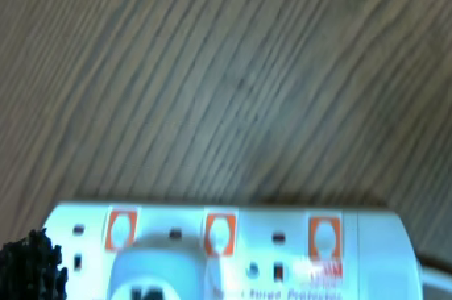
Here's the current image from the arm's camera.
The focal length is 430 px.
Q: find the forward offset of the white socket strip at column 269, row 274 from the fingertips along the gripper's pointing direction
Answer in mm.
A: It's 86 millimetres.
